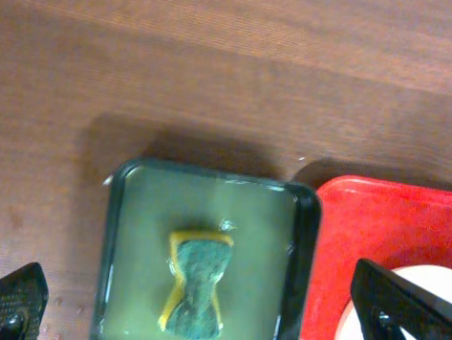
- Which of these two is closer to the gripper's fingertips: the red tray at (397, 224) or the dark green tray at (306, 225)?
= dark green tray
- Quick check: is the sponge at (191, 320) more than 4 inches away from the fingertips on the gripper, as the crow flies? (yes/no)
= yes
